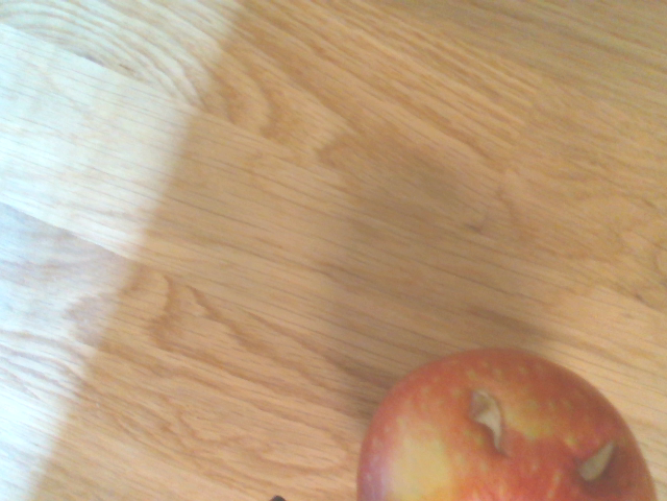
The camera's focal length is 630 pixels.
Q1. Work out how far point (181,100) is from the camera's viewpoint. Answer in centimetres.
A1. 19.9 centimetres.

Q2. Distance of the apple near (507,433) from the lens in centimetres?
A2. 13.8 centimetres.

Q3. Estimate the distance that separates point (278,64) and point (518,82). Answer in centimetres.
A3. 7.5 centimetres.

